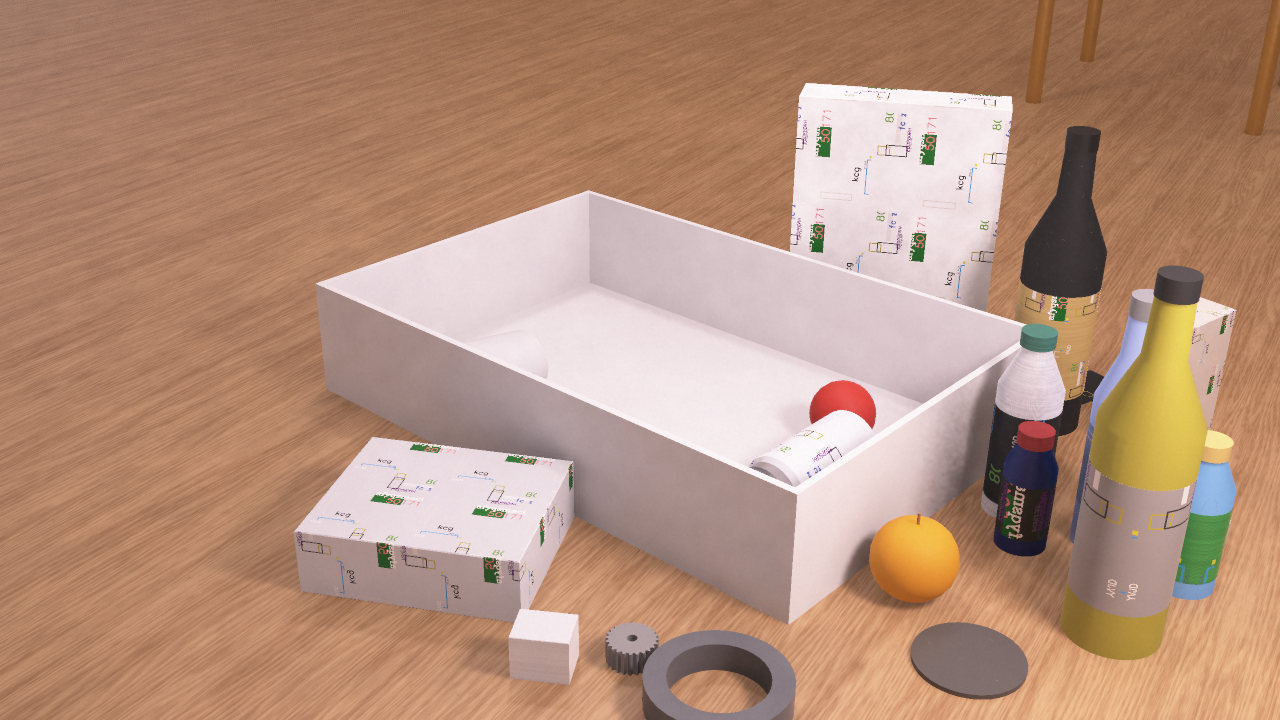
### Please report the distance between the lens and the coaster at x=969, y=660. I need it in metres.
1.01 m

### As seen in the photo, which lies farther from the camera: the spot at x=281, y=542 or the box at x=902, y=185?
The box at x=902, y=185

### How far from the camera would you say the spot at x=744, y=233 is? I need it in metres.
1.84 m

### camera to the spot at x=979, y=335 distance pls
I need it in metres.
1.32 m

